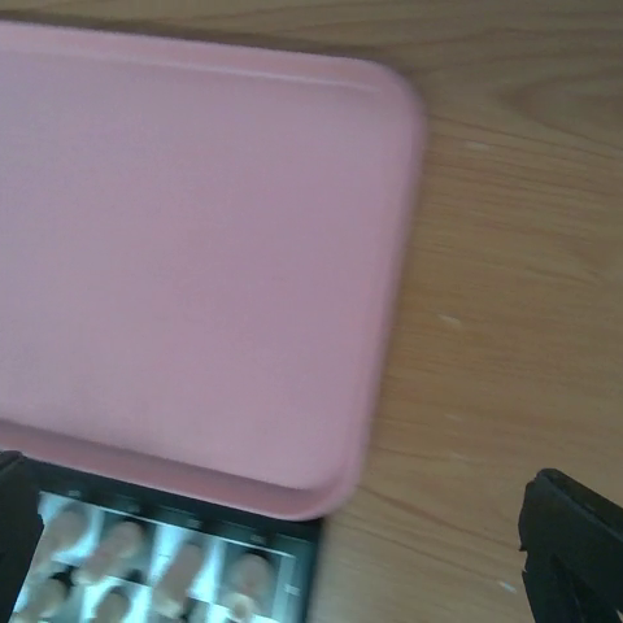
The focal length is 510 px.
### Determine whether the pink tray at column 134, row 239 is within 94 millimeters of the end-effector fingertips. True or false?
False

